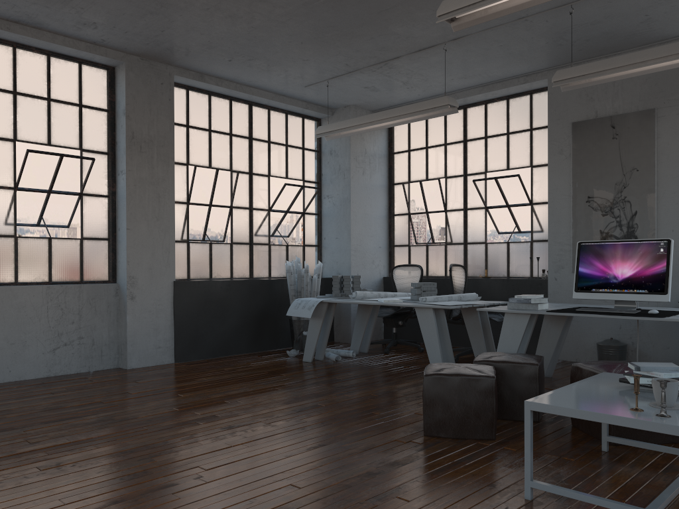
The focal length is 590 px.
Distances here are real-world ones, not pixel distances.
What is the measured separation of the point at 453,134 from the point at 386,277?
7.19 feet

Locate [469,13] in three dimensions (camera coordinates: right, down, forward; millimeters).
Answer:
(799, -1587, 3623)

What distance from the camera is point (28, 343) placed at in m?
5.55

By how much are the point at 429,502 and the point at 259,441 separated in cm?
129

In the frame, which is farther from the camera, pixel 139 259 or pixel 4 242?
pixel 139 259

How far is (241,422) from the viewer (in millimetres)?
3984

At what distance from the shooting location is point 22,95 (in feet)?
18.3

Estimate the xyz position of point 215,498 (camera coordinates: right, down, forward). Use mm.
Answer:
(-567, 1037, 2683)

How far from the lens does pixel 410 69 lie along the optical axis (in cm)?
658

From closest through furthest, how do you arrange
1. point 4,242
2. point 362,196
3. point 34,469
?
point 34,469 < point 4,242 < point 362,196

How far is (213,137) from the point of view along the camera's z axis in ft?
23.4

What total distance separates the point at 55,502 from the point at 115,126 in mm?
4530

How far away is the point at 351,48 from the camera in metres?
5.93

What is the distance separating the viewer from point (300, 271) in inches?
293

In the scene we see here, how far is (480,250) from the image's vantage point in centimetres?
761

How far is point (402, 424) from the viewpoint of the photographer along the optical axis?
3909 mm

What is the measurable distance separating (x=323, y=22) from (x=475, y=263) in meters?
3.72

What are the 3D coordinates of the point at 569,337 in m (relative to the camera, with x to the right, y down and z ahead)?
(2.54, 0.73, 6.49)

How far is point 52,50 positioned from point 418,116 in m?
3.68

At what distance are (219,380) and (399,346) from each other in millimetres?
2957

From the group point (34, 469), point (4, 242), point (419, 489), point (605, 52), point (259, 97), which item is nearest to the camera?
point (419, 489)

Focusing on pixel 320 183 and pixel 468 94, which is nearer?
pixel 468 94
